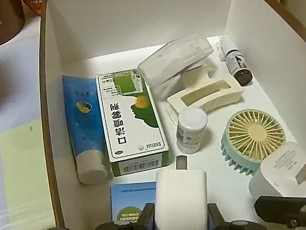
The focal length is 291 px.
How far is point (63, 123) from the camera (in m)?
0.253
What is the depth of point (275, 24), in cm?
29.5
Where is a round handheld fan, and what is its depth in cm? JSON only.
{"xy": [249, 133], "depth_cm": 27.9}
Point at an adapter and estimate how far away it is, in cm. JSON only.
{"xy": [295, 176], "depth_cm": 18.1}
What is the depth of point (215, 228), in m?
0.111
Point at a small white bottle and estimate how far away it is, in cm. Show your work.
Position in the image: (190, 129)
Opposite edges: (177, 128), (205, 133)
Size in pixels = √((205 − 177)² + (133 − 128)²) = 28 px
Actual size ≈ 2.6 cm
Depth = focal length × actual size ÷ size in pixels = 291 × 2.6 ÷ 28 = 27.0 cm
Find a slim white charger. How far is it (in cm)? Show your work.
Position in the image: (181, 219)
Opposite edges: (154, 215), (207, 215)
Size in pixels = 207 − 154 = 53 px
Actual size ≈ 2.4 cm
Depth = focal length × actual size ÷ size in pixels = 291 × 2.4 ÷ 53 = 13.2 cm
